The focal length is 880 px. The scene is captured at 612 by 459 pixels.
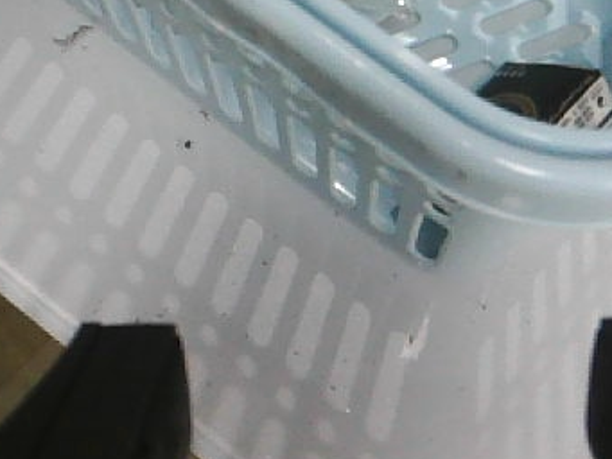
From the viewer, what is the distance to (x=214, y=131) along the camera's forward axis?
15.21 inches

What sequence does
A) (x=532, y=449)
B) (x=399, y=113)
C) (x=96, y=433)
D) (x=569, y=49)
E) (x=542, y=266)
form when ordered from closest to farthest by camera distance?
(x=96, y=433) < (x=399, y=113) < (x=532, y=449) < (x=542, y=266) < (x=569, y=49)

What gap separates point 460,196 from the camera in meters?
0.194

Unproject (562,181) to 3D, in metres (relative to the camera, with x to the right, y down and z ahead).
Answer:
(0.053, -0.010, 0.181)

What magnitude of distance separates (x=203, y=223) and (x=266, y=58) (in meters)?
0.175

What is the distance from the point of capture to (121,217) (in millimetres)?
373

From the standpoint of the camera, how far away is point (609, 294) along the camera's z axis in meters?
0.366

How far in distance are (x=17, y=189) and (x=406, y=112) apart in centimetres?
23.6

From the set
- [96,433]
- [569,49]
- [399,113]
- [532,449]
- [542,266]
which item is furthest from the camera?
[569,49]

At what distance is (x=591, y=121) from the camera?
13.20 inches

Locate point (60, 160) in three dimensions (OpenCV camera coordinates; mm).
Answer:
(-103, -30, 381)

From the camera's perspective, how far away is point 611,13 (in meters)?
0.401

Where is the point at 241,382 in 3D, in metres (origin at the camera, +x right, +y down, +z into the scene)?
(-0.025, 0.059, 0.352)

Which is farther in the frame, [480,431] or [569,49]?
[569,49]

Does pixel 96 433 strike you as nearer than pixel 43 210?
Yes

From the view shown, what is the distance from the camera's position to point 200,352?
356 millimetres

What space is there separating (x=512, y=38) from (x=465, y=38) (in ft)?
0.073

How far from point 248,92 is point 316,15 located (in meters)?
0.126

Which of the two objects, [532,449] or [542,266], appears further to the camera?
[542,266]

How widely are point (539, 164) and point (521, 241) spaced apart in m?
0.198

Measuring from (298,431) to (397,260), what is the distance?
3.08 inches

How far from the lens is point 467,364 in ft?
1.167

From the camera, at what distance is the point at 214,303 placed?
14.24 inches
